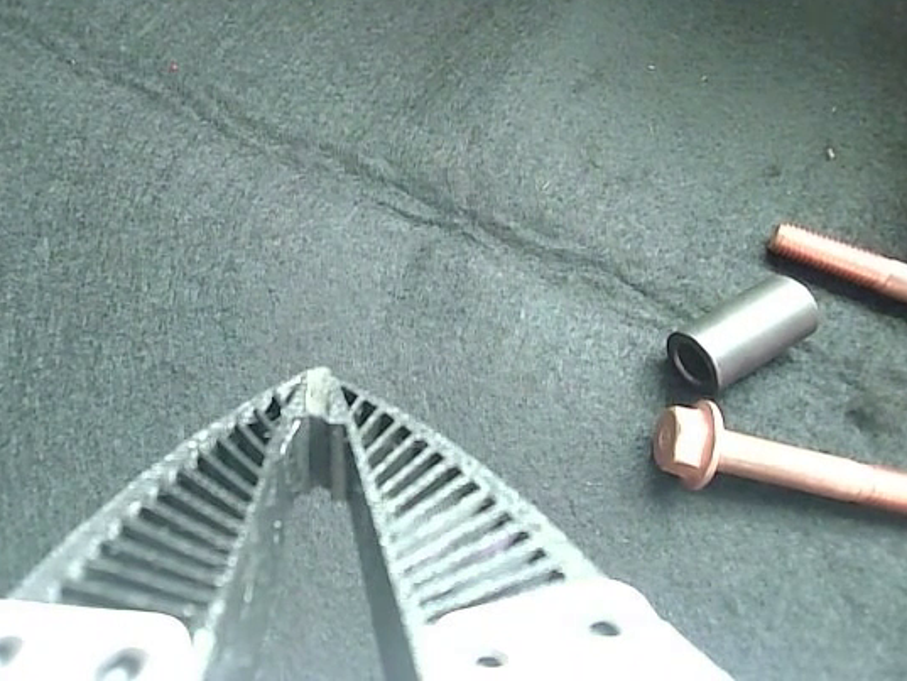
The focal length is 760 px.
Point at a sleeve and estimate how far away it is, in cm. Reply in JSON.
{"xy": [742, 332], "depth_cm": 18.2}
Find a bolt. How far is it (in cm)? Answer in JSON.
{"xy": [806, 462], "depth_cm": 17.2}
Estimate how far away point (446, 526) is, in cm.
9.2
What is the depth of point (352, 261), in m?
0.206
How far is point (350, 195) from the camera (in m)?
0.217
